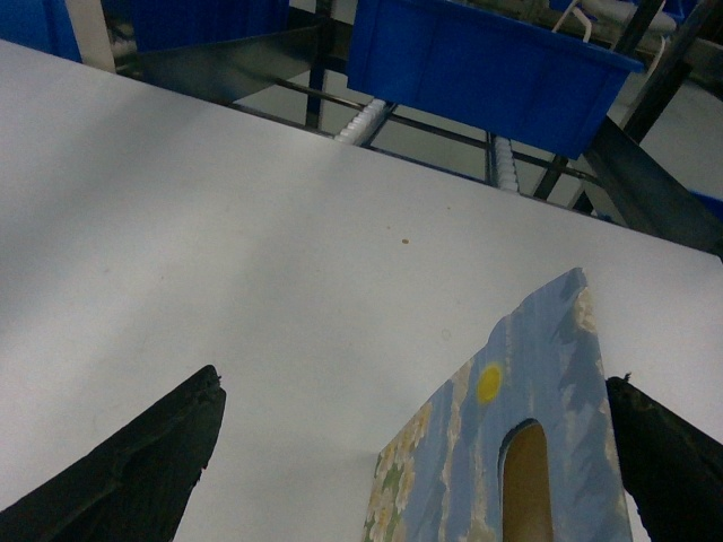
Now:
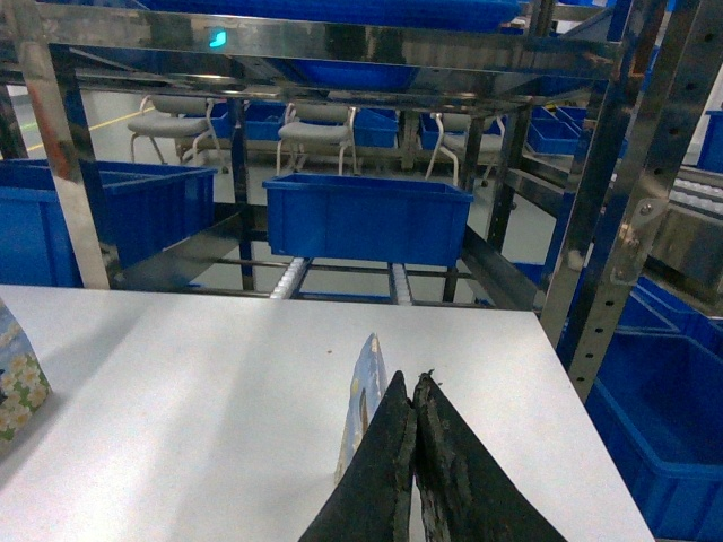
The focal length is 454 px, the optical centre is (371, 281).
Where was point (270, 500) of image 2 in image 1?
[266, 476]
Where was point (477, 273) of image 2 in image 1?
[603, 178]
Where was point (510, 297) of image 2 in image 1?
[649, 221]
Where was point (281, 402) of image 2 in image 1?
[318, 305]
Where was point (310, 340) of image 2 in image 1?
[379, 216]
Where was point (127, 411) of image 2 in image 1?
[84, 260]
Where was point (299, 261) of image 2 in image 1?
[380, 104]
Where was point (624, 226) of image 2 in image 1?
out of view
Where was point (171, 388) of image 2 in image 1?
[159, 240]
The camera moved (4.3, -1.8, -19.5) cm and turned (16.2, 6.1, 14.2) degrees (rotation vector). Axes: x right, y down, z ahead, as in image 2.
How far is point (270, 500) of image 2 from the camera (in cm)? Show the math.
Same point in image 1: (266, 476)
Lens distortion: small
Corrected for the turn = (266, 476) rotated by (-16.2, -6.1, -14.2) degrees = (269, 696)
Shift in y = 696 - 500 = 196 px
Pixels from centre = 696 - 281 = 415 px
Depth = (focal length · move down - pixels from centre · move ahead) / shift = (454 · (-1.8) - 415 · (-19.5)) / 196 = (-817.2 - (-8092.5)) / 196 = 7275.3 / 196 = 37.1 cm
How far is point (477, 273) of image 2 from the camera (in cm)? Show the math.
Same point in image 1: (603, 178)
Lens distortion: small
Corrected for the turn = (603, 178) rotated by (-16.2, -6.1, -14.2) degrees = (524, 265)
Shift in x = 524 - 477 = 47 px
Pixels from centre = 524 - 371 = 153 px
Depth = (focal length · move right - pixels from centre · move ahead) / shift = (454 · 4.3 - 153 · (-19.5)) / 47 = (1952.2 - (-2983.5)) / 47 = 4935.7 / 47 = 105.0 cm
